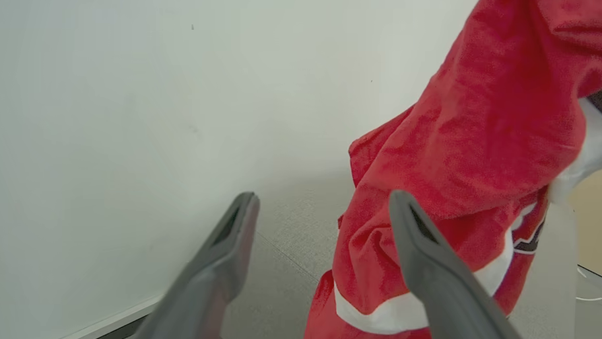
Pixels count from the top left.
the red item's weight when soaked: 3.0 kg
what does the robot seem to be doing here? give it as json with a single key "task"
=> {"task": "handling a piece of fabric"}
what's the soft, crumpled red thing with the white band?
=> it looks like a piece of cloth, maybe a garment or a towel.
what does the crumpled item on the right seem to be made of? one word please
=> fabric
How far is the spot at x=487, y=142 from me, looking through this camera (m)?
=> 0.161 m
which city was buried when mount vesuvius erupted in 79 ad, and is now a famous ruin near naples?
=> that was pompeii, though nearby herculaneum was buried too.
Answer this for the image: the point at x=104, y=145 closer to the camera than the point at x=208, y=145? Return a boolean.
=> true
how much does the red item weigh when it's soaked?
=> it weighs 3.0 kg when soaked.
